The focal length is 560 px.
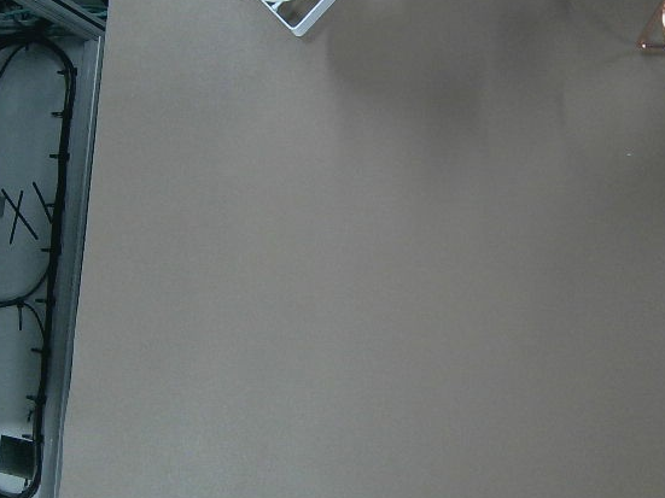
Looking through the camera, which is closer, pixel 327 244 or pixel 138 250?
pixel 327 244

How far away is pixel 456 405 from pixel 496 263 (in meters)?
0.104

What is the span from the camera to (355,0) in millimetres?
419

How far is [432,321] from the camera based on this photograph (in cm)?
39.9

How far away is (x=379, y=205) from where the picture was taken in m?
0.411

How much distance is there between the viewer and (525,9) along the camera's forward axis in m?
0.387

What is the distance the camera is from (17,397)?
4.540 ft

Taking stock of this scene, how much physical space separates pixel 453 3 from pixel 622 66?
0.411 feet

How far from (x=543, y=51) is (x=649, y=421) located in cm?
25.9

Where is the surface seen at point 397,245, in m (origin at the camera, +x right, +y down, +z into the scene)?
(0.047, -0.003, 0.406)

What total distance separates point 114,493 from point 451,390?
28.4 centimetres

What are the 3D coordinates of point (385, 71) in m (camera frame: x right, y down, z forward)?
(0.039, -0.131, 0.412)

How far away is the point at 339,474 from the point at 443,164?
0.780 ft

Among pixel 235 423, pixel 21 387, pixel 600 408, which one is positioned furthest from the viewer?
pixel 21 387

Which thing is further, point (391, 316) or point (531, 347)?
point (391, 316)

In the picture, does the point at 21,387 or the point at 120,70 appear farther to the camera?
the point at 21,387

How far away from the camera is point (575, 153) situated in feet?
1.234

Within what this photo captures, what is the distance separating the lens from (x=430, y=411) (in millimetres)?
398

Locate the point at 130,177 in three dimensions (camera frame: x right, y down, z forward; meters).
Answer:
(-0.164, -0.058, 0.464)

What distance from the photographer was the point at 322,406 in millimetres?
418

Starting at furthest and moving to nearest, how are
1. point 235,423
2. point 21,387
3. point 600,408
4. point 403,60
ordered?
point 21,387 > point 235,423 > point 403,60 > point 600,408

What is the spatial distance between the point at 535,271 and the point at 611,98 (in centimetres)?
12.8

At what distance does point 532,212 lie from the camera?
0.383 meters
